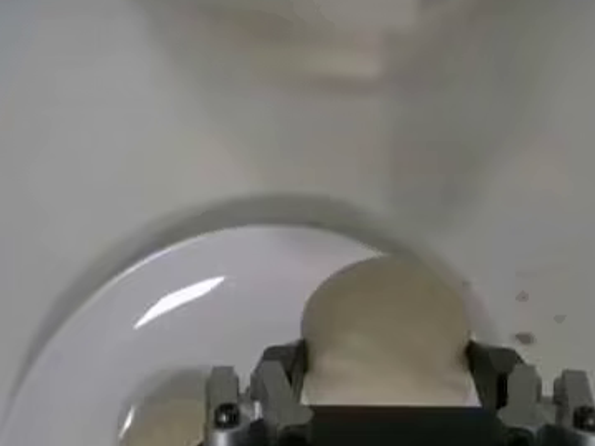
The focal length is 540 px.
the surface at x=390, y=418 or the surface at x=140, y=400 farther away = surface at x=140, y=400
the surface at x=463, y=282 depth from viewpoint (millimeters) = 409
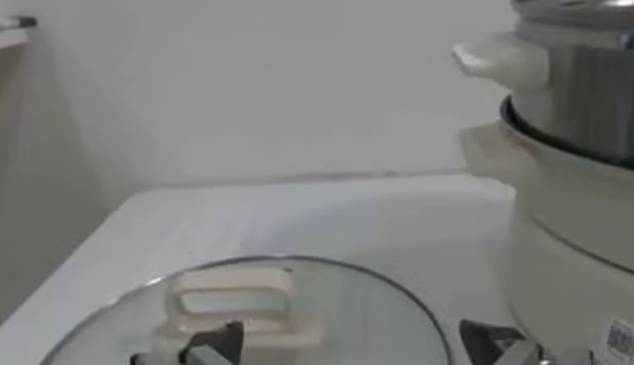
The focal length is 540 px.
the surface at x=15, y=205 or the surface at x=212, y=296 farther away = surface at x=15, y=205
the surface at x=385, y=180 depth from viewpoint (millimeters) = 665
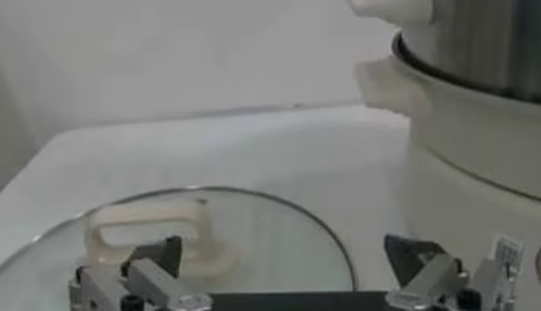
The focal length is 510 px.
the surface at x=509, y=13 or the surface at x=330, y=269 farther away = surface at x=330, y=269
the surface at x=200, y=104 depth from viewpoint (millimeters) = 680
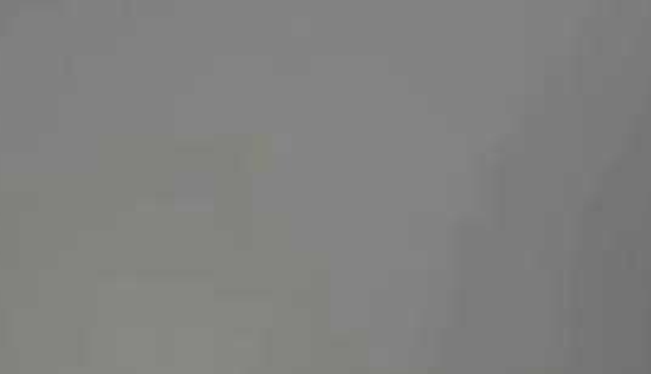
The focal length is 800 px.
the surface at x=518, y=69 depth from viewpoint (millimeters) = 603
